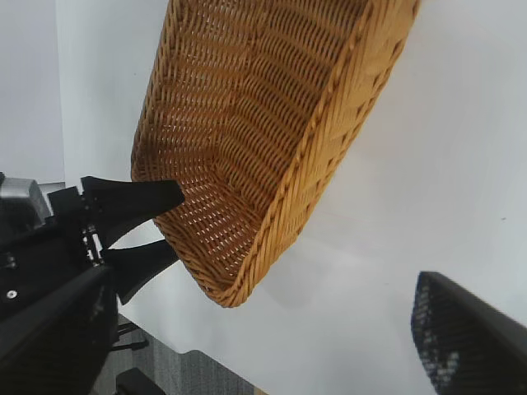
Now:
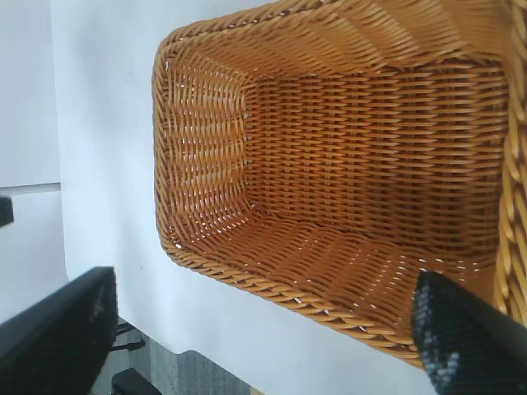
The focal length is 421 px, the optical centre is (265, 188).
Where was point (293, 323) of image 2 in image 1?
[297, 324]
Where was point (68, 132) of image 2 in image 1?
[73, 133]
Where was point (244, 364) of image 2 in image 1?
[248, 365]
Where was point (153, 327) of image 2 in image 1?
[157, 327]
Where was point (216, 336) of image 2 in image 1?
[221, 336]
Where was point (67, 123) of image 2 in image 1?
[72, 124]
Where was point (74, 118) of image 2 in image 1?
[79, 119]
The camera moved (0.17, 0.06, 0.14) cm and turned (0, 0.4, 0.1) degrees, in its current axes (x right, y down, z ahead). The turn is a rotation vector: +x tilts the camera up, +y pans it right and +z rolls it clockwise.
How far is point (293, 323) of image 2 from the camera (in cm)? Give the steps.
Match in image 1: (297, 324)
Lens distortion: small
Corrected for the turn = (297, 324) rotated by (0, -0.4, -0.1) degrees = (294, 324)
Disparity in x = 294 - 293 = 1 px, too small to triangulate
Estimated depth ≈ 38.0 cm
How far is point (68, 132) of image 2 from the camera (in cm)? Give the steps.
Match in image 1: (73, 133)
Lens distortion: small
Corrected for the turn = (73, 133) rotated by (0, -0.4, -0.1) degrees = (69, 133)
Disparity in x = 69 - 68 = 1 px, too small to triangulate
Estimated depth ≈ 71.0 cm
